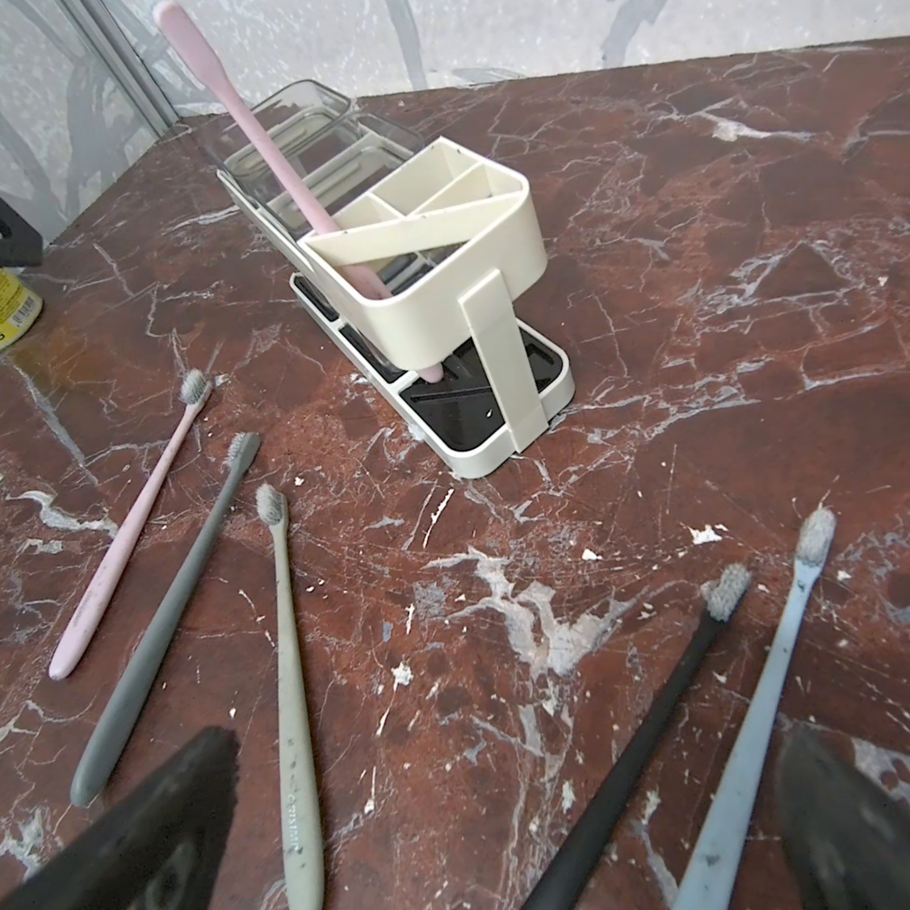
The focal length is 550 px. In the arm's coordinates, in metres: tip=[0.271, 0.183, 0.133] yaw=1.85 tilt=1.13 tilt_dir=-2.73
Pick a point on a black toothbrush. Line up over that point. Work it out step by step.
Black toothbrush: at (634, 750)
Going straight down, the gripper lands at: (597, 817)
Error right in the image ≈ 0.015 m
Error up in the image ≈ 0.019 m
Image right, in the arm's axes = (cos(yaw), sin(yaw)) = (cos(1.85), sin(1.85)) = (-0.276, 0.961)
Image up, in the arm's axes = (-sin(yaw), cos(yaw)) = (-0.961, -0.276)
Move = error right × image right + error up × image up = 0.015 × (-0.276, 0.961) + 0.019 × (-0.961, -0.276) = (-0.022, 0.009) m
Target = tip + move = (0.271, 0.183) + (-0.022, 0.009) = (0.249, 0.192) m
Length of the move = √((-0.022)² + 0.009²) = 0.024 m
Already lined up (within 0.02 m)? 0.024 ≥ 0.02, so no
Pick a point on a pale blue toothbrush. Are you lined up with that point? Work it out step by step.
Pale blue toothbrush: at (761, 707)
Going straight down, the gripper lands at: (597, 817)
Error right in the image ≈ 0.060 m
Error up in the image ≈ 0.029 m
Image right, in the arm's axes = (cos(yaw), sin(yaw)) = (cos(1.85), sin(1.85)) = (-0.276, 0.961)
Image up, in the arm's axes = (-sin(yaw), cos(yaw)) = (-0.961, -0.276)
Move = error right × image right + error up × image up = 0.060 × (-0.276, 0.961) + 0.029 × (-0.961, -0.276) = (-0.044, 0.050) m
Target = tip + move = (0.271, 0.183) + (-0.044, 0.050) = (0.227, 0.233) m
Length of the move = √((-0.044)² + 0.050²) = 0.067 m
Lined up (within 0.02 m)? 0.067 ≥ 0.02, so no
